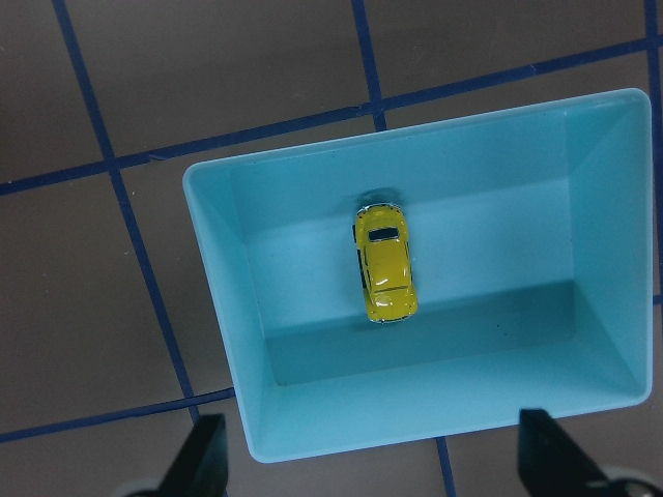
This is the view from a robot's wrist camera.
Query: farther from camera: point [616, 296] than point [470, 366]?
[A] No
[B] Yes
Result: [A]
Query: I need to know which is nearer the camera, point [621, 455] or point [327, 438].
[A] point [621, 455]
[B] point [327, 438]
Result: [B]
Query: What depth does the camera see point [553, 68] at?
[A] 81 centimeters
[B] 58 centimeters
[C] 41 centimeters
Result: [C]
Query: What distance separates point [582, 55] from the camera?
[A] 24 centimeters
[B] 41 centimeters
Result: [B]
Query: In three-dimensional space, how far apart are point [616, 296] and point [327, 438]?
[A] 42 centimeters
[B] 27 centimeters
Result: [B]
